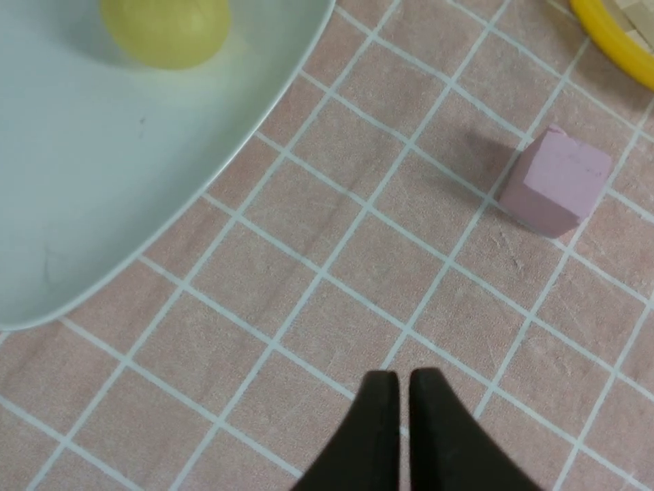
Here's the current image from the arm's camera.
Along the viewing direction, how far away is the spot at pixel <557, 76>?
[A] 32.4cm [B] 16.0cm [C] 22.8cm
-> A
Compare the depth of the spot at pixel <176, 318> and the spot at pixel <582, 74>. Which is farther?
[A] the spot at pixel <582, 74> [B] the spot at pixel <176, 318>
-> A
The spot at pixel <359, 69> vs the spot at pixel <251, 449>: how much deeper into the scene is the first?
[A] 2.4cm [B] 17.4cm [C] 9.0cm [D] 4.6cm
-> D
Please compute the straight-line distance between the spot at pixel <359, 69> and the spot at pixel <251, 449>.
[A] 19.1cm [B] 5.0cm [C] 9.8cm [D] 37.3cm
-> A
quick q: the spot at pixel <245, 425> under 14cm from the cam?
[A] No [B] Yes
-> A
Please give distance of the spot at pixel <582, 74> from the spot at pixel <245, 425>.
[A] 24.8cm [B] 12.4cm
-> A
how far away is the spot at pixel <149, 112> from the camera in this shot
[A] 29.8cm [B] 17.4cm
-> A
